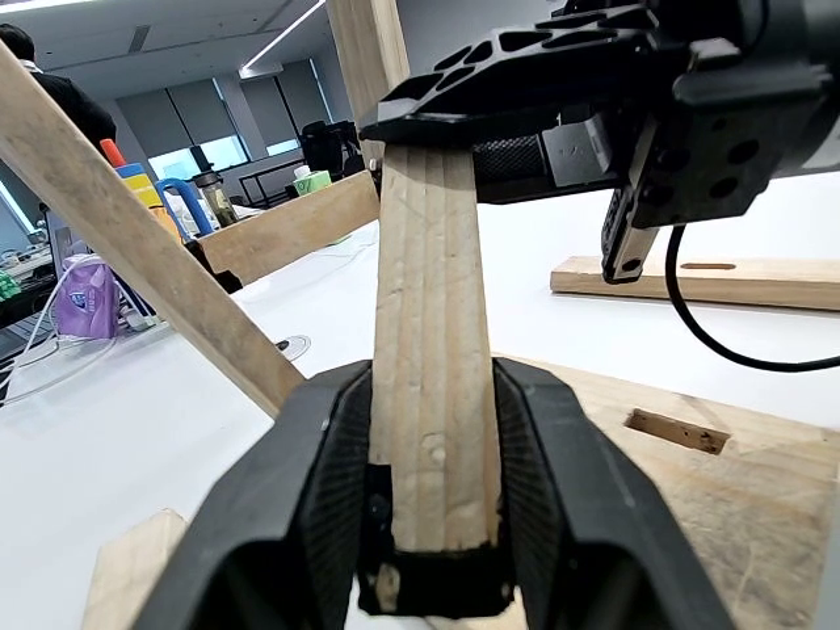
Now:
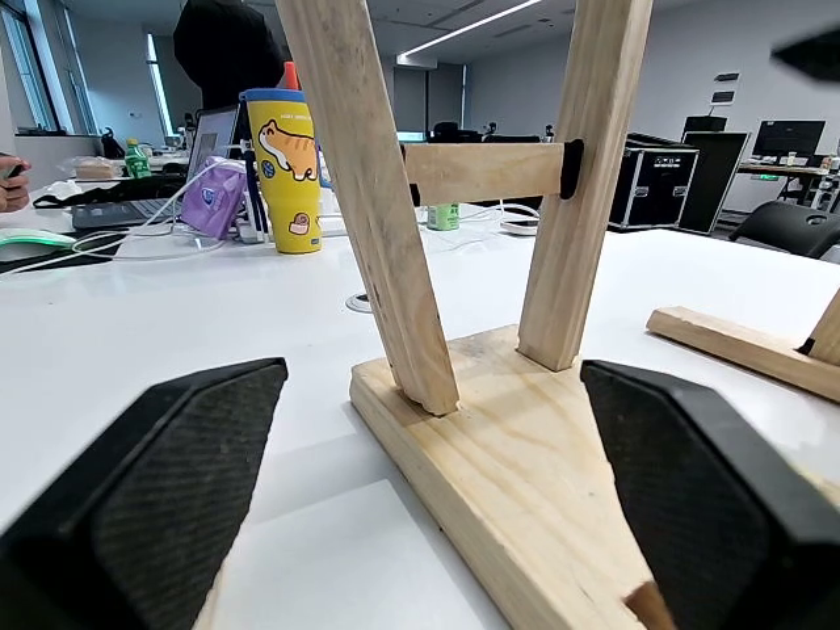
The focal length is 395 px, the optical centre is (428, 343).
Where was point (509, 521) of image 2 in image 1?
hidden
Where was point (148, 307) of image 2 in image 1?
[52, 447]
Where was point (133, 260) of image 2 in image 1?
[28, 395]
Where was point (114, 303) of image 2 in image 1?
[17, 456]
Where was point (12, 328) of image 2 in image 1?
out of view
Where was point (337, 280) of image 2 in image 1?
hidden
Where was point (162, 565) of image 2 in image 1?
on the gripper
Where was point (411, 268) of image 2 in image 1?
[254, 352]
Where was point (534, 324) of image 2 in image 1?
hidden
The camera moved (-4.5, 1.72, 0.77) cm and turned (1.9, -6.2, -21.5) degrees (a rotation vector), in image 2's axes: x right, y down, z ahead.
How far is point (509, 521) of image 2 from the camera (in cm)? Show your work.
Same point in image 1: hidden, so can't triangulate
Depth: about 14.0 cm
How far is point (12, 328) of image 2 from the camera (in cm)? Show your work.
Same point in image 1: out of view, so can't triangulate
Depth: about 33.5 cm
